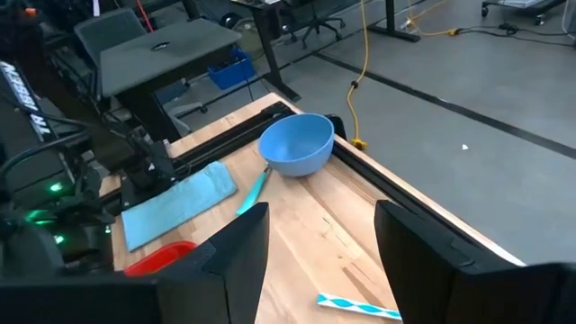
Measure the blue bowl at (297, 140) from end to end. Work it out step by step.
Real size ~ 14.7 cm
Endpoints: (259, 144), (332, 144)
Size in pixels = 332 - 259 = 73 px
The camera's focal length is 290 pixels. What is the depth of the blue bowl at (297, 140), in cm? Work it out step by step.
Distance from the camera = focal length * real size / size in pixels = 290 * 14.7 / 73 = 58.4 cm
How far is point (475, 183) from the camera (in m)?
1.485
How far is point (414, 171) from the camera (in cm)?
165.1
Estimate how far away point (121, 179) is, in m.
0.705
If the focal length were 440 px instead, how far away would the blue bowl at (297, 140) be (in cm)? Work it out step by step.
Distance from the camera = focal length * real size / size in pixels = 440 * 14.7 / 73 = 88.6 cm
